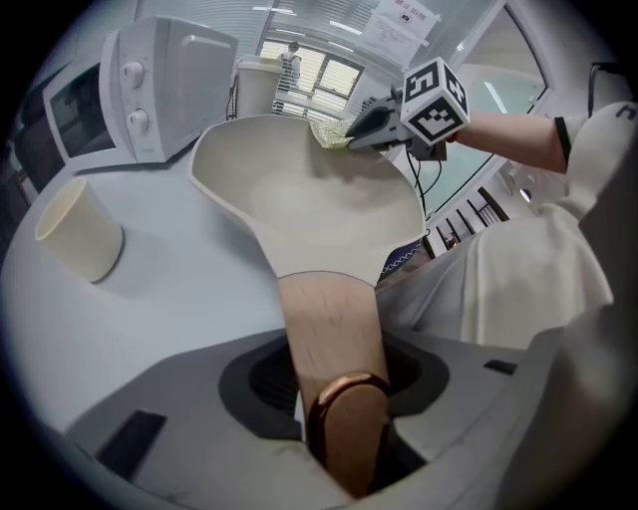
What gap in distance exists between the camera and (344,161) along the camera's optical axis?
0.26 metres

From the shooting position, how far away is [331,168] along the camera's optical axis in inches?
10.27

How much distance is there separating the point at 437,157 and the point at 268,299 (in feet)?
1.09

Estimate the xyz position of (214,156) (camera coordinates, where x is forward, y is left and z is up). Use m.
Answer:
(0.145, 0.138, 0.118)

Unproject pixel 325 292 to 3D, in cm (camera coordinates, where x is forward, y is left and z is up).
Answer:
(8.3, 0.0, -2.4)

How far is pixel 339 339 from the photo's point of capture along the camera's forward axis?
71mm

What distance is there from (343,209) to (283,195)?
100 millimetres

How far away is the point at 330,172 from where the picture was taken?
0.26m

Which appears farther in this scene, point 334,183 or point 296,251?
point 334,183

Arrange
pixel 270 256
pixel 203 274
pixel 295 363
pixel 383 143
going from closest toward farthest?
pixel 295 363 < pixel 270 256 < pixel 203 274 < pixel 383 143

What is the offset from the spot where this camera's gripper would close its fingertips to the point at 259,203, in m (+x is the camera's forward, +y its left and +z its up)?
(0.088, 0.100, 0.120)

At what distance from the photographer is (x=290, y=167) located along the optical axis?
0.25 m

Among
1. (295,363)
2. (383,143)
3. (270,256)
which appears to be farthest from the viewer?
(383,143)

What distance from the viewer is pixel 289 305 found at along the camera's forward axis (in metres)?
0.08

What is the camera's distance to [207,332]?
0.10 m

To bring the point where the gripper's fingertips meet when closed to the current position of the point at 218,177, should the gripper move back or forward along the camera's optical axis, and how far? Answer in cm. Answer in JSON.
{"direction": "forward", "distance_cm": 4.2}

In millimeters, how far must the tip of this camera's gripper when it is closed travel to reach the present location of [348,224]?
154

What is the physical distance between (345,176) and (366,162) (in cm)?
4.7

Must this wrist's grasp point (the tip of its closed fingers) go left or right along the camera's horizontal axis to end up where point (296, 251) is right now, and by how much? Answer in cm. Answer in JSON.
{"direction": "left", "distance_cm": 2.6}

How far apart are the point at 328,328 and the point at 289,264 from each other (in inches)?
1.70

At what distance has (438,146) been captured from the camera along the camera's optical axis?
0.606 feet

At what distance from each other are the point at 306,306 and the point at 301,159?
26.5 centimetres

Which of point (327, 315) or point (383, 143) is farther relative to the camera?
point (383, 143)

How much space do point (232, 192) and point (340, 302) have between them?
186 mm

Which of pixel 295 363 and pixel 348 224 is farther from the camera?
pixel 348 224

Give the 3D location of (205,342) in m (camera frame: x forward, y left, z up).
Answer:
(0.099, 0.103, -0.080)

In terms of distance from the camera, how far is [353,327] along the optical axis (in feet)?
0.25
